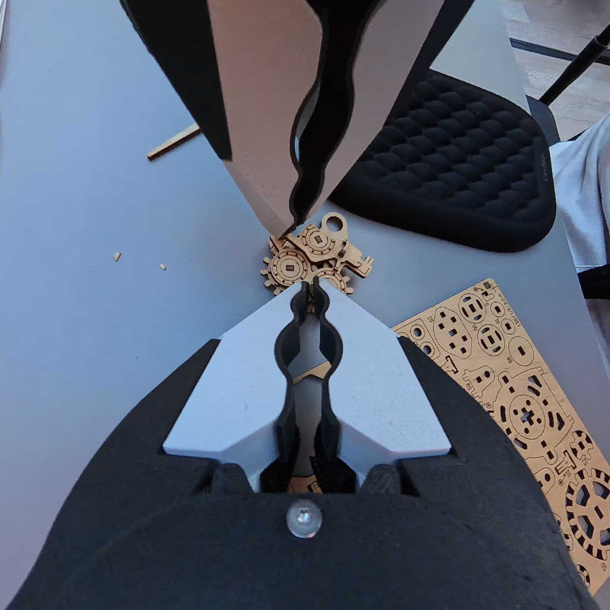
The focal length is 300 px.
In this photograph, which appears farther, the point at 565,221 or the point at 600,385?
the point at 565,221

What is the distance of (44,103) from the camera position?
0.167m

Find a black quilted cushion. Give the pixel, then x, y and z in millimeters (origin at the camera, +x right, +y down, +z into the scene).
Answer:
(450,168), at (94, -88, 191)

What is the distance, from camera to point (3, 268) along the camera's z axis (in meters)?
0.140

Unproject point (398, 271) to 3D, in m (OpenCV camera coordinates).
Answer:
(0.058, -0.021, 0.182)

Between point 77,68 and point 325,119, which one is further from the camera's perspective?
point 77,68

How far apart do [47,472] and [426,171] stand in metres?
0.240

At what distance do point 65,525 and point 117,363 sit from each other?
0.095 meters

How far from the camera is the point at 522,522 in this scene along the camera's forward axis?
5.1 centimetres

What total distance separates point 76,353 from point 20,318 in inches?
1.12

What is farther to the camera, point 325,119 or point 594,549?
point 594,549

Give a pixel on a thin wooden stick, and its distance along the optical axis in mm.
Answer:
(172,142), 173 mm

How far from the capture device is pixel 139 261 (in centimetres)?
15.3

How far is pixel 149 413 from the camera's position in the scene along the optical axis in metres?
0.073

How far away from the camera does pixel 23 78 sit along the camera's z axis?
0.552ft

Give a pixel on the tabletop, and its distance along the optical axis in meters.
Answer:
(71,192), 0.156 meters

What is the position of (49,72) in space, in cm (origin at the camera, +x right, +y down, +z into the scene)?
(-14.0, -12.9, 17.2)

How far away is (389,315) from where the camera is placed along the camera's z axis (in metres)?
0.172

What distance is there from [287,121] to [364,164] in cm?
10.4

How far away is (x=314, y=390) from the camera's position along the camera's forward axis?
15.1 cm

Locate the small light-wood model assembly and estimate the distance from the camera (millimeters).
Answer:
(317, 256), 161 millimeters

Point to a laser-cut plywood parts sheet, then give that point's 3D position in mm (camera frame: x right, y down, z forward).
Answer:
(536, 416), at (135, 65, 169)
